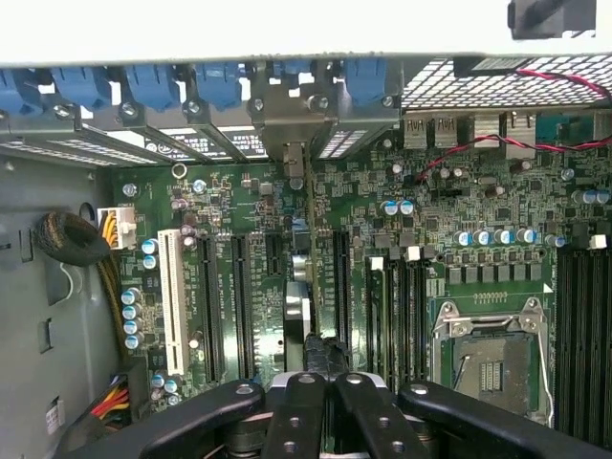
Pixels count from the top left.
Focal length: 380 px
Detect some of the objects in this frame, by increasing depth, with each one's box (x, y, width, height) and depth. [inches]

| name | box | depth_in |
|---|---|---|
| blue plastic clip | [125, 64, 55, 48] | 4.1 |
| blue plastic clip | [195, 62, 47, 49] | 4.1 |
| blue plastic clip | [51, 67, 61, 44] | 4.1 |
| blue plastic clip | [344, 58, 43, 48] | 4.2 |
| white PCI slot | [158, 230, 31, 145] | 8.7 |
| cylindrical capacitor | [142, 238, 17, 17] | 8.7 |
| cylindrical capacitor | [142, 255, 16, 15] | 8.7 |
| cylindrical capacitor | [120, 288, 21, 17] | 8.8 |
| cylindrical capacitor | [121, 303, 21, 17] | 8.8 |
| cylindrical capacitor | [381, 201, 18, 15] | 8.8 |
| cylindrical capacitor | [123, 317, 19, 18] | 8.8 |
| cylindrical capacitor | [124, 332, 20, 18] | 8.8 |
| cylindrical capacitor | [493, 230, 19, 14] | 8.9 |
| cylindrical capacitor | [515, 229, 21, 15] | 9.0 |
| cylindrical capacitor | [572, 190, 25, 15] | 9.0 |
| black memory slot | [333, 230, 19, 135] | 9.0 |
| black memory slot | [230, 235, 24, 144] | 9.1 |
| black memory slot | [198, 237, 27, 145] | 9.2 |

